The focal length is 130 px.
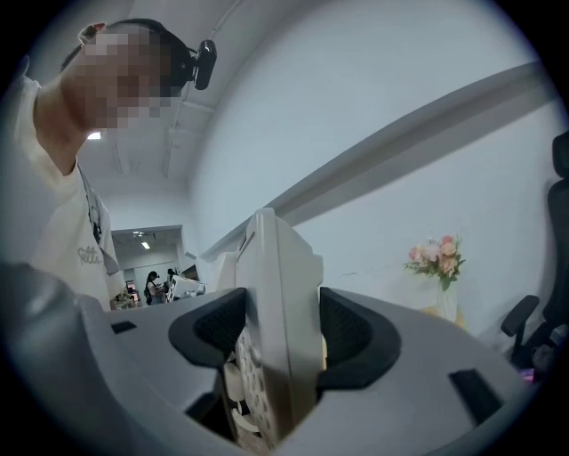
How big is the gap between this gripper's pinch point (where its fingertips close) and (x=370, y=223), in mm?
620

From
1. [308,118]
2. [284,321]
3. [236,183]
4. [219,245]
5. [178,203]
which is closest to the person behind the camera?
[284,321]

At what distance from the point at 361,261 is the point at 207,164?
2.00 metres

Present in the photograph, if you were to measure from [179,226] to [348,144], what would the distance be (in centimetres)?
301.7

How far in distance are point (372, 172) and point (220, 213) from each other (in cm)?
133.1

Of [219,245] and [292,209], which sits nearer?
[292,209]

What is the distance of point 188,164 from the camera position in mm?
2220

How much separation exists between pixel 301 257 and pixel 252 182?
0.88m

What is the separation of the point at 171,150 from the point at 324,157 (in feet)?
8.59

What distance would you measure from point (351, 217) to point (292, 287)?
0.64m

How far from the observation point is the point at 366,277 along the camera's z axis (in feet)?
1.91

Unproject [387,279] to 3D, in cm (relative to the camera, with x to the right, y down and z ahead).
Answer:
(48.6, 25.6, 51.4)

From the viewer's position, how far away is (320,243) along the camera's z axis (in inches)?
29.79

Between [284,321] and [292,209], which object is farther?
[292,209]

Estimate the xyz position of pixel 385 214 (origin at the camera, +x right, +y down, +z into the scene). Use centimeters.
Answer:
(45.4, -4.7, 51.5)

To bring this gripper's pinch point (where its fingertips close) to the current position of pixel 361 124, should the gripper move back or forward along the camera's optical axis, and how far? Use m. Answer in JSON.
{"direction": "forward", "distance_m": 0.289}

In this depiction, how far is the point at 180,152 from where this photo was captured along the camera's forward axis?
1872 mm

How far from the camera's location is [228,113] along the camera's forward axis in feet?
3.84

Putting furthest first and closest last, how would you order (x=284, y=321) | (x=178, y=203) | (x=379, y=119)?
(x=178, y=203), (x=379, y=119), (x=284, y=321)

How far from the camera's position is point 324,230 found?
0.73 m

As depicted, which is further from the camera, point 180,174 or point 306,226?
point 180,174

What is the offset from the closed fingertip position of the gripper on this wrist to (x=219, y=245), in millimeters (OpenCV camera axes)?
(-832, 215, 1537)

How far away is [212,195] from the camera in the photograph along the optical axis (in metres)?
1.47

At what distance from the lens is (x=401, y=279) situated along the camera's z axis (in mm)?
469

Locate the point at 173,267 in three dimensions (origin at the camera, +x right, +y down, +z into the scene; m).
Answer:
(-5.190, 2.028, 5.161)

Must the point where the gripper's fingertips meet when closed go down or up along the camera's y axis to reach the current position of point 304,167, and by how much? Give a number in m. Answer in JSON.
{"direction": "up", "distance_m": 0.315}

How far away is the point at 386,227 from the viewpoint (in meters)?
0.52
